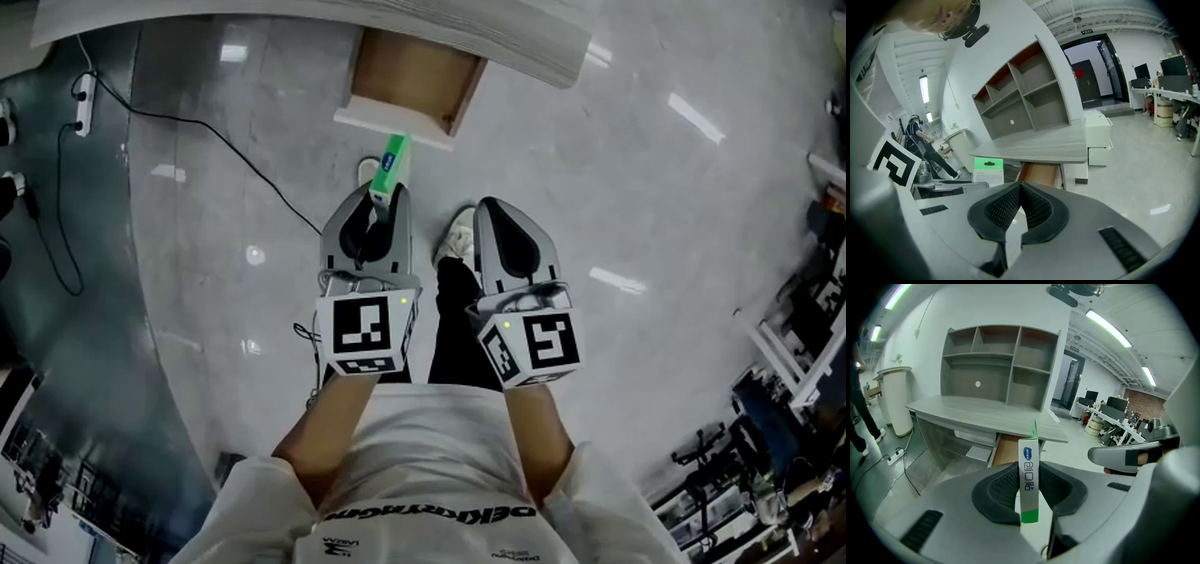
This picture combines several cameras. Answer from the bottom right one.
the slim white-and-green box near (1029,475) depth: 8.7 cm
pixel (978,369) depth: 54.1 cm
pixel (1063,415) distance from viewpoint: 331.5 cm
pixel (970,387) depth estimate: 59.6 cm
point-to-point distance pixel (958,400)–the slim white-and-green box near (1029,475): 64.3 cm
